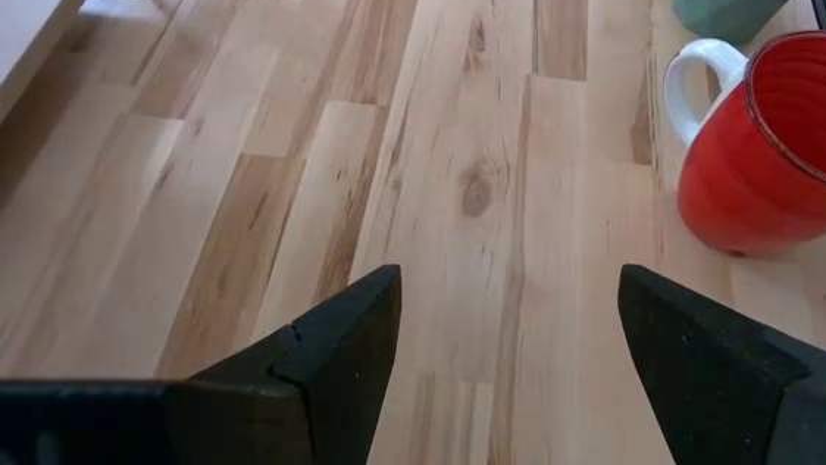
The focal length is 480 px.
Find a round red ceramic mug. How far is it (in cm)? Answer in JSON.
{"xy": [814, 140], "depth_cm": 25.7}
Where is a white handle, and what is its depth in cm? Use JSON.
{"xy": [707, 50], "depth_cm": 24.0}
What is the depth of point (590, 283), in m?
0.275
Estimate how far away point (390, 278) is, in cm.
9.7
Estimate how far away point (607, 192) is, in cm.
30.2
